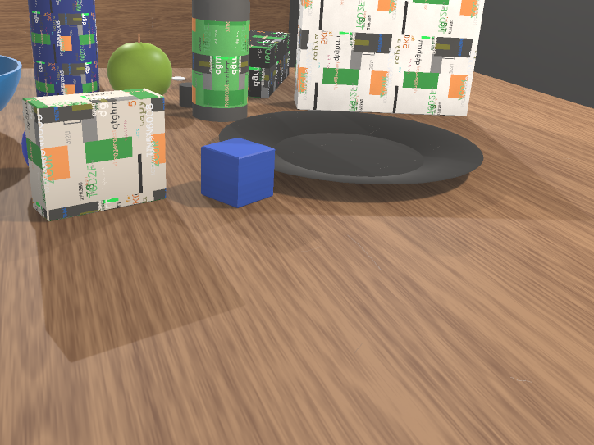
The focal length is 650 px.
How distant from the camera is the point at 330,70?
0.752 meters

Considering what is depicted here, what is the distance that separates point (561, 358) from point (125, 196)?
29.7cm

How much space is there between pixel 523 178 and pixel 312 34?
0.983ft

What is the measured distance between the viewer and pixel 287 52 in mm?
935

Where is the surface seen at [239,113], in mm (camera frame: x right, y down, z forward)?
(-61, -117, 701)

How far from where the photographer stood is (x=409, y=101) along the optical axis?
77.4 cm

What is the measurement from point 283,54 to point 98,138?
516 mm

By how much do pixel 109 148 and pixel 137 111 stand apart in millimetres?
31

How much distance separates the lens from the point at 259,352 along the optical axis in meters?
0.303

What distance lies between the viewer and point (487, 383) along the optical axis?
0.951 feet

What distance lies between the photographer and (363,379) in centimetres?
28.8

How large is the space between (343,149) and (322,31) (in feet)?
0.639

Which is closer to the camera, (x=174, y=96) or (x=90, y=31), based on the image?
(x=90, y=31)

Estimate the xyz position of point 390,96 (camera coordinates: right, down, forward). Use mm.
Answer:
(110, -150, 769)

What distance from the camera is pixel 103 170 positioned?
1.438 feet

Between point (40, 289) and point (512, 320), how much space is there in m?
0.249

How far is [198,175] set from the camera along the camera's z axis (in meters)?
0.528

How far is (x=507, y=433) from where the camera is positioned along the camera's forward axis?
0.853ft

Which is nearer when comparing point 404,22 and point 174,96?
point 404,22

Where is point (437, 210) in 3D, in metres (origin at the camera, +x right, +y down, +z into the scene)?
(0.105, -0.009, 0.487)
